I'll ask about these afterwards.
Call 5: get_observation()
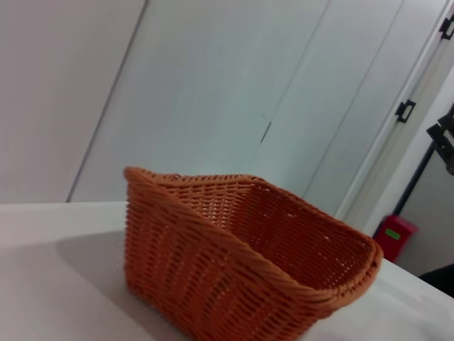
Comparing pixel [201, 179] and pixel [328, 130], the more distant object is pixel [328, 130].
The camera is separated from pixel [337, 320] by 48 cm.
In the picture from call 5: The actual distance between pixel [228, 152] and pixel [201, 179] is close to 22 cm.
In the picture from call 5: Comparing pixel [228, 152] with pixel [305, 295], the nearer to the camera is pixel [305, 295].
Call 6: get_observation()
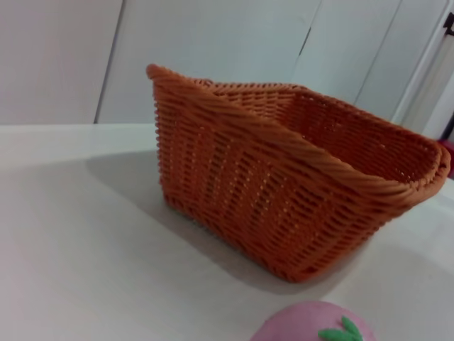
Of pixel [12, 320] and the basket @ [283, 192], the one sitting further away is the basket @ [283, 192].
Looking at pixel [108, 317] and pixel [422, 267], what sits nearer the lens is pixel [108, 317].
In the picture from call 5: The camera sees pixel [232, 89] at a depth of 61 cm.
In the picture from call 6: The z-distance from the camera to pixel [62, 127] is 40 cm.
